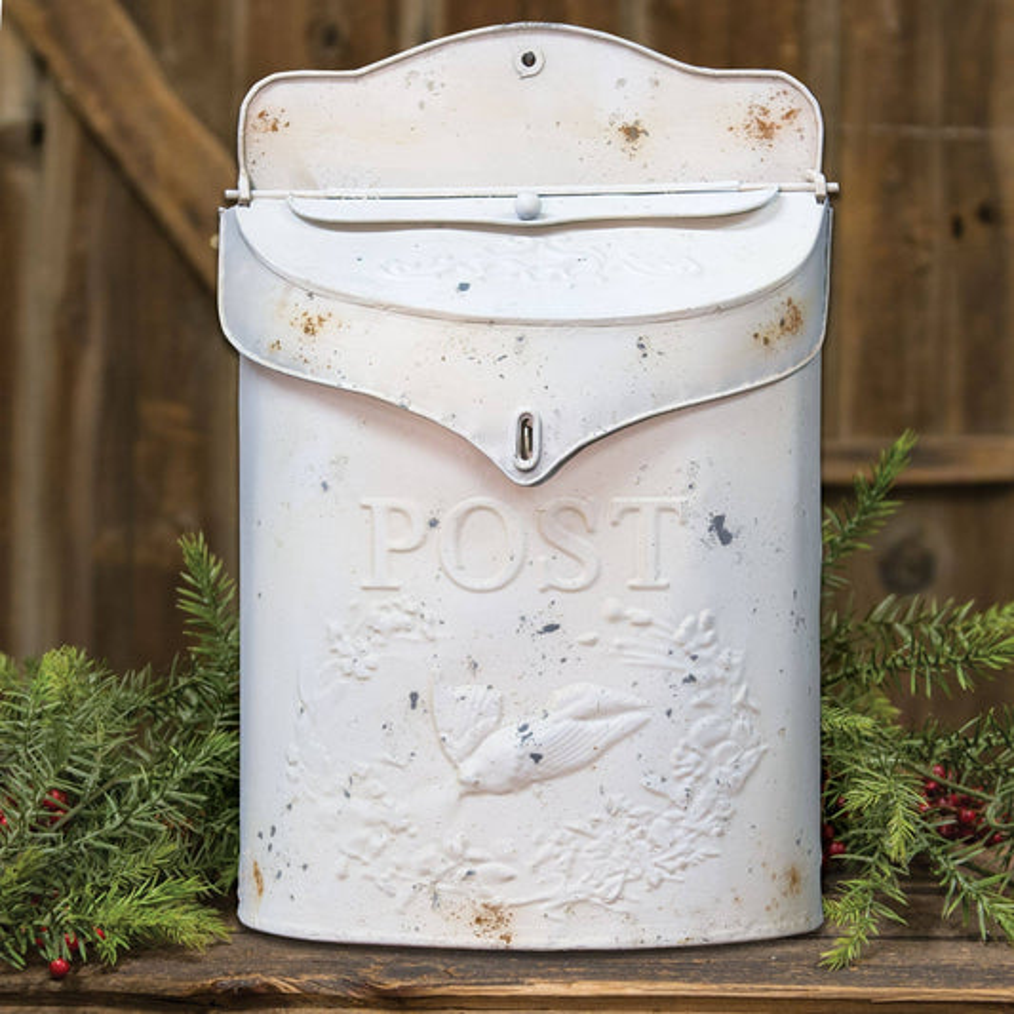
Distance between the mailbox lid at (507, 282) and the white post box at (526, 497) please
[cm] 9.0
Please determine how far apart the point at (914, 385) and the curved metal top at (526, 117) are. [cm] 56.1
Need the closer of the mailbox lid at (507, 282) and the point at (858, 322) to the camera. mailbox lid at (507, 282)
